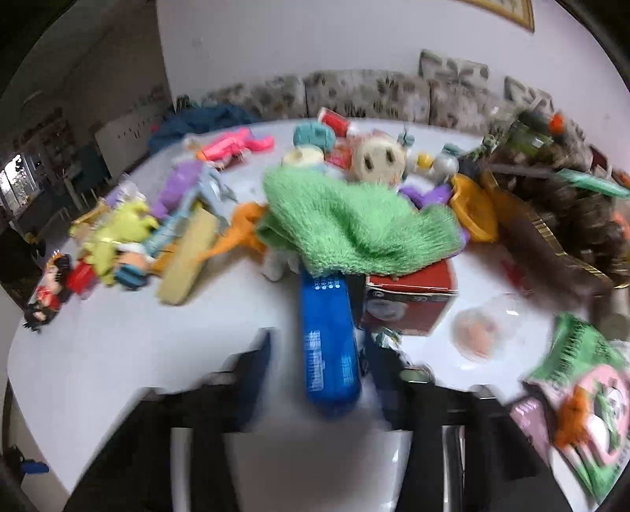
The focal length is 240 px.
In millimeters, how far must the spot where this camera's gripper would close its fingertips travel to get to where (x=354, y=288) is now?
38

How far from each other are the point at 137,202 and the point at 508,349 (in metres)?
0.38

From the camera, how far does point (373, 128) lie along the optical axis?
44.4 centimetres

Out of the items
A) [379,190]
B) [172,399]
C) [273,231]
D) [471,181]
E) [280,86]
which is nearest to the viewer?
[172,399]

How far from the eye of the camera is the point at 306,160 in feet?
1.00

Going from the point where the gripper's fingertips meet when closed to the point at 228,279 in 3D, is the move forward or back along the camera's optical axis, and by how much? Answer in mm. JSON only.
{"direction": "forward", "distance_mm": 69}

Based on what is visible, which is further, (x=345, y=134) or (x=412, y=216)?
(x=345, y=134)

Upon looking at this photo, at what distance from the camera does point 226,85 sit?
1.28m

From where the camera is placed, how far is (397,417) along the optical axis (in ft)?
0.23

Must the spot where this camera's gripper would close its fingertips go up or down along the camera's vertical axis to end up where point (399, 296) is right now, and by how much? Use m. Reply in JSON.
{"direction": "up", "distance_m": 0.025}

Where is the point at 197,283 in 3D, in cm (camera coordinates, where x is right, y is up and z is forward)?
(-10.8, -0.9, 19.8)

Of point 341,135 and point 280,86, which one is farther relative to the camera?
point 280,86

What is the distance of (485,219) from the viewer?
20.3 centimetres

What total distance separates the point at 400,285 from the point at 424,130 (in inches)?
19.87

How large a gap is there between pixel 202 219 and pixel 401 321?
16.6cm

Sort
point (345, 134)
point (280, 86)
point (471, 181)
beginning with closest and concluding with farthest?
point (471, 181) → point (345, 134) → point (280, 86)

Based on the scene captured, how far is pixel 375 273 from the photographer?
0.12 m

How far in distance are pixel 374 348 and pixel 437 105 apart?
160.1 cm

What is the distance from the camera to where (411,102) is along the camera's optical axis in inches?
43.79

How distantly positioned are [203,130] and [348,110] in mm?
870

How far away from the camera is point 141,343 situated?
0.517 ft

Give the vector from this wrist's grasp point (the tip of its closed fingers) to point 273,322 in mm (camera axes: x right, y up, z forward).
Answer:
(-32, 2, 39)

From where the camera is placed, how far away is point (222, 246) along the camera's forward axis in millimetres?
175

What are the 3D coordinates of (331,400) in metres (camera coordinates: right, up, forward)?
(0.006, -0.057, 0.099)

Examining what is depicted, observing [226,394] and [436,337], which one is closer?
[226,394]

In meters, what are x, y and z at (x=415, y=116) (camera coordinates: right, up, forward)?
(0.600, 0.959, 1.164)

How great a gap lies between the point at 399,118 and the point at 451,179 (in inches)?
51.66
